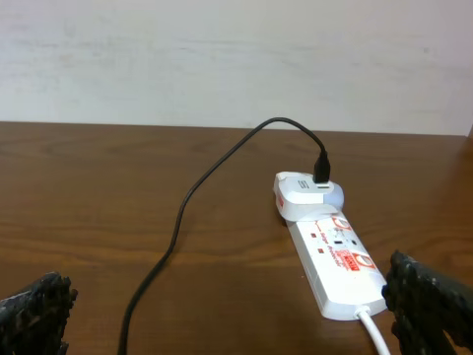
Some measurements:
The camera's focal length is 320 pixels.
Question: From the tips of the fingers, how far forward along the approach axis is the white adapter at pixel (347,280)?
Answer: Around 0.144m to go.

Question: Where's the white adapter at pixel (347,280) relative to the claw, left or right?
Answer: The answer is right.

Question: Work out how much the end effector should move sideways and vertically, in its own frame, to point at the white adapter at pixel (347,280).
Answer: Go 0.114m to the right and 0.127m down.

